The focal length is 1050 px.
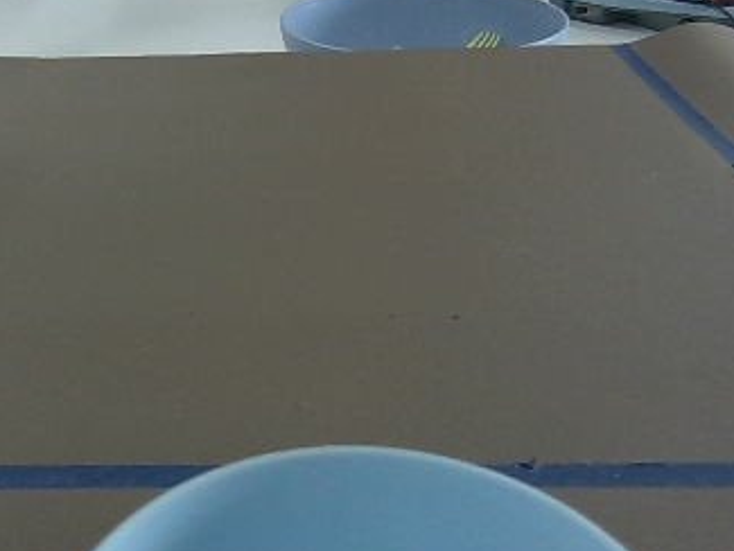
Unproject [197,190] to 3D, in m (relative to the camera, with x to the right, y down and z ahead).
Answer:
(-0.073, -0.037, 0.450)

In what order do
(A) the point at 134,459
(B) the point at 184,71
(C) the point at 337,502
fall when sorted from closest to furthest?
(C) the point at 337,502, (A) the point at 134,459, (B) the point at 184,71

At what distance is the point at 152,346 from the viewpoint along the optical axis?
0.337 meters

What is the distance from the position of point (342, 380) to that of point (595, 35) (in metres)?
0.792

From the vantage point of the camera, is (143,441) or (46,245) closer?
(143,441)

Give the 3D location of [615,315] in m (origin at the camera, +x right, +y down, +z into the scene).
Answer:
(0.082, 0.013, 0.364)

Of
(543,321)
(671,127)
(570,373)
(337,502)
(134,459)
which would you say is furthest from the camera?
(671,127)

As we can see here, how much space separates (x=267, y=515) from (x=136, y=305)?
21.8cm

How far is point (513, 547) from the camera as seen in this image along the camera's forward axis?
0.150 meters

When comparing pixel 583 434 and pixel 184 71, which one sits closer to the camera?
pixel 583 434

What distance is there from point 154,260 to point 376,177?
4.63 inches

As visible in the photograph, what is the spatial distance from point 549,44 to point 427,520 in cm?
57.2

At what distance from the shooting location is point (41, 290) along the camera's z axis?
36.8 centimetres

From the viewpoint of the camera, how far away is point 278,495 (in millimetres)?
153

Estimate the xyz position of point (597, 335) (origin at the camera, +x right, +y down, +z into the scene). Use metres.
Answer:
(0.074, 0.019, 0.351)

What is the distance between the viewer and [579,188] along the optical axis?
457 mm

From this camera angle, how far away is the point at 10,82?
1.912 ft

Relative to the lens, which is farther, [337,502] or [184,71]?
[184,71]

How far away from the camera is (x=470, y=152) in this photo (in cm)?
48.9

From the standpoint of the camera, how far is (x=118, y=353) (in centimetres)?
33.4

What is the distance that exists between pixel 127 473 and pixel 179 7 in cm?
94.0

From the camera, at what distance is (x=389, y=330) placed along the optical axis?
1.151 ft

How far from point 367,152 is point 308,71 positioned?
5.14 inches
